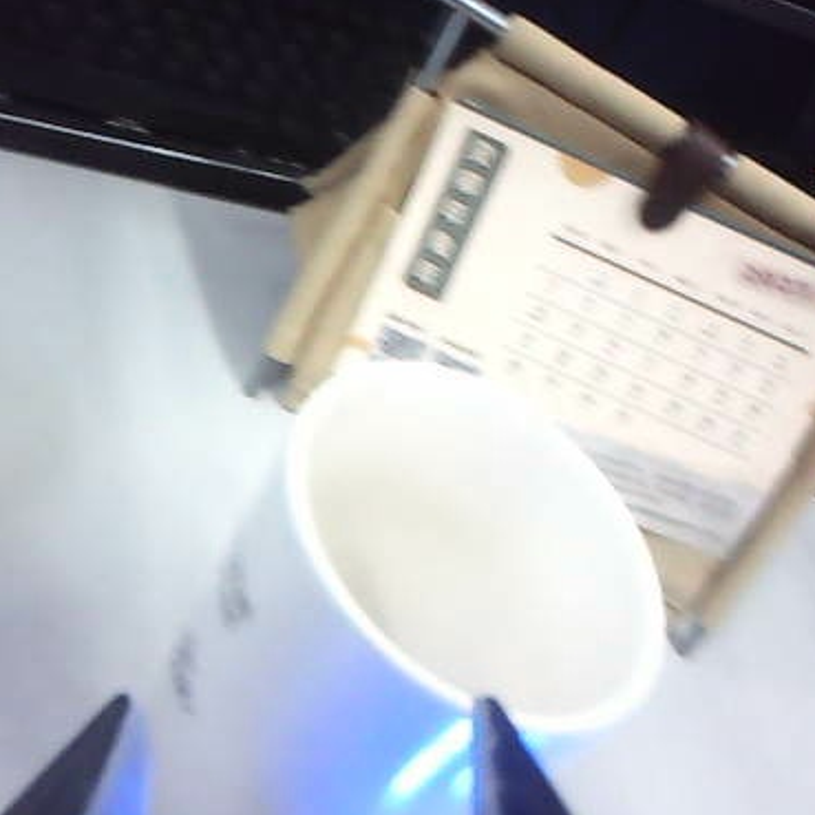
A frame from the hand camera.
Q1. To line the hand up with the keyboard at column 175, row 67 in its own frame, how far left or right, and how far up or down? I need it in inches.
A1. To center the keyboard at column 175, row 67 on the tool axis, the gripper moves 3.7 inches left and 1.5 inches down.

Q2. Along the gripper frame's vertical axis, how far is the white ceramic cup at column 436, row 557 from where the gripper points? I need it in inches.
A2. In the gripper's frame, the vertical correction needed to align with the white ceramic cup at column 436, row 557 is 3.8 inches down.

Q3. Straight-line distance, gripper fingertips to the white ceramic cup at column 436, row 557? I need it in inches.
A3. The straight-line distance between the gripper tips and the white ceramic cup at column 436, row 557 is 6.3 inches.

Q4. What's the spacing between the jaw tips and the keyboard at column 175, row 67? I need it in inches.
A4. The keyboard at column 175, row 67 is located 15.0 inches from the end effector's fingertips.

